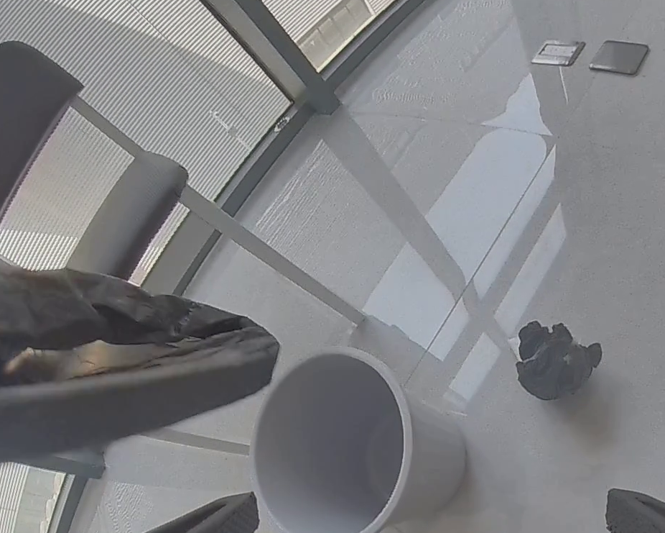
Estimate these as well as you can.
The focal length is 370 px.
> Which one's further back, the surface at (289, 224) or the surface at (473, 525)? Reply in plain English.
Ranking the surface at (289, 224) and the surface at (473, 525) by depth, the farther comes out as the surface at (289, 224).
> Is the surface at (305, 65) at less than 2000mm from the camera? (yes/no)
yes
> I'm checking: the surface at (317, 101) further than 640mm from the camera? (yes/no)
yes
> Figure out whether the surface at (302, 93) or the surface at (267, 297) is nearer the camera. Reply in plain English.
Between the surface at (267, 297) and the surface at (302, 93), the one more in the foreground is the surface at (267, 297).
